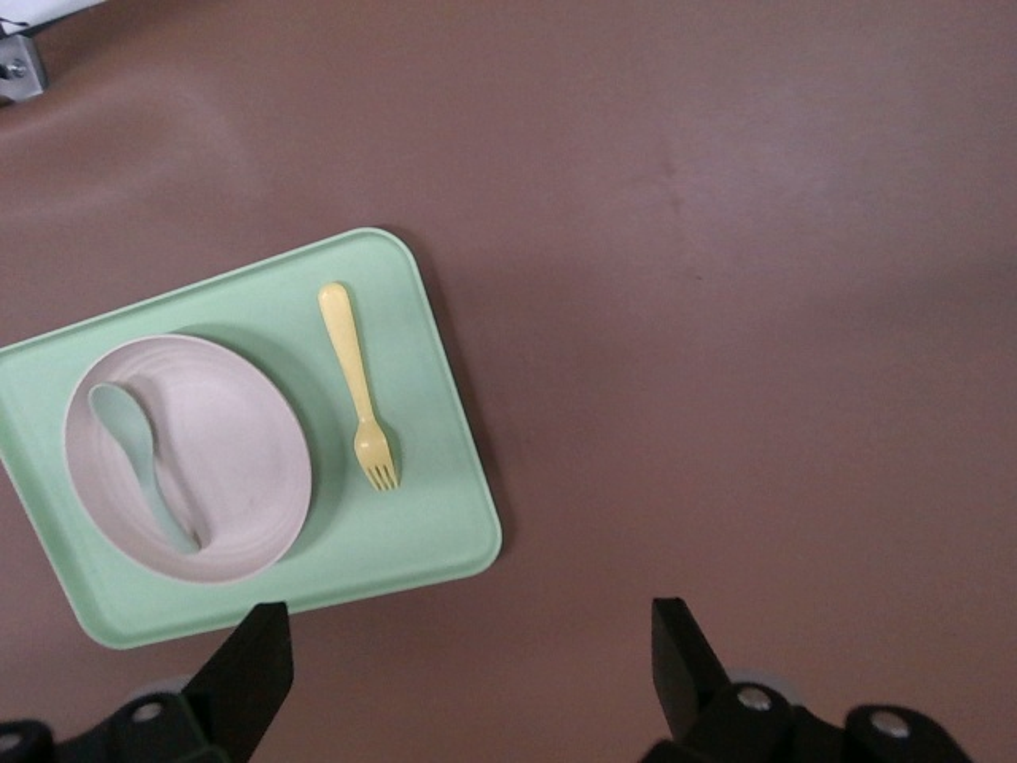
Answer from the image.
Q: Find the depth of the tray.
A: I'd estimate 48.1 cm.
Q: Teleop here, how wide is the plate at (231, 445) so I can set the jaws?
A: About 19.8 cm, judging by the image.
Q: Checking: how far is the spoon from my camera right now?
A: About 45.9 cm from the camera.
